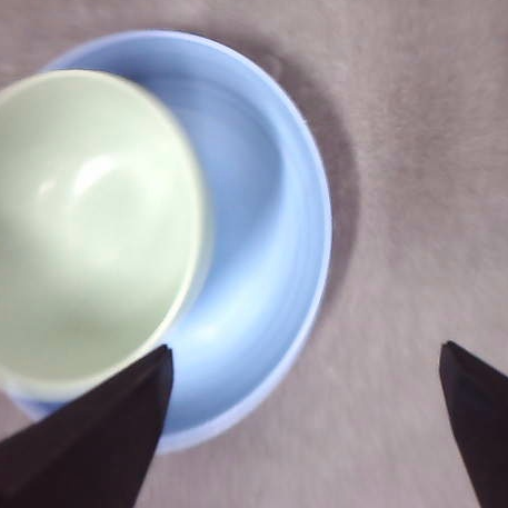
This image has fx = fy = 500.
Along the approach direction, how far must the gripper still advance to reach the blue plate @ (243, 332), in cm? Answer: about 11.1 centimeters
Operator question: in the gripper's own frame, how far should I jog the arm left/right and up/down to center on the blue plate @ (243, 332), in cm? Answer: 3.1 centimeters left / 6.1 centimeters down
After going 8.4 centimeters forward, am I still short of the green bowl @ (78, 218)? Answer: yes
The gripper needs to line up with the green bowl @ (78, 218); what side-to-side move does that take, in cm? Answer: 12.3 centimeters left
